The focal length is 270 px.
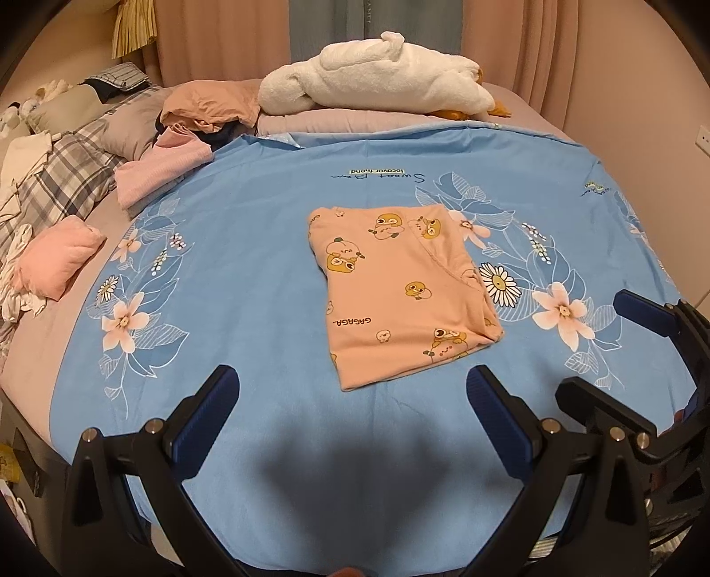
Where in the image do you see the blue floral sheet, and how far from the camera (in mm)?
(249, 248), 357 mm

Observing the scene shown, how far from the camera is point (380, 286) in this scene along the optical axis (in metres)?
0.28

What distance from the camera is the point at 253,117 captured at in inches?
21.34

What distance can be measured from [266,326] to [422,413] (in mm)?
178

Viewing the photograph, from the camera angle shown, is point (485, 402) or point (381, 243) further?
point (381, 243)

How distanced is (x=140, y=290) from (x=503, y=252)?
53.3 centimetres

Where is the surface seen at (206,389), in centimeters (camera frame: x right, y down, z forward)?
(-5.6, 3.7, 8.6)

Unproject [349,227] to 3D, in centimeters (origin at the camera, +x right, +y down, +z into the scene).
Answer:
(-0.8, -7.7, 32.3)

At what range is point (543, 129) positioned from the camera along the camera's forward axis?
633 millimetres

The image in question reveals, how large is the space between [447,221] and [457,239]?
0.106 ft

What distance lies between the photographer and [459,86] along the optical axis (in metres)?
0.49

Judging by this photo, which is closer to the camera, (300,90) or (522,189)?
(522,189)

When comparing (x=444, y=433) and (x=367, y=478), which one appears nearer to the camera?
(x=367, y=478)

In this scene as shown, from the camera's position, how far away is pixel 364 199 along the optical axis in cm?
42.5

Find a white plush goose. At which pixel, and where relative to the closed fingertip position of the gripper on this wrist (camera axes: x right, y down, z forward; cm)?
(377, 75), offset (4.8, -50.7, 32.8)

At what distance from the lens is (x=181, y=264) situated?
0.34m

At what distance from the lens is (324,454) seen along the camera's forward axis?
19.5cm

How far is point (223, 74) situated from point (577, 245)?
5.086 feet

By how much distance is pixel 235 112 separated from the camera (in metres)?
0.51
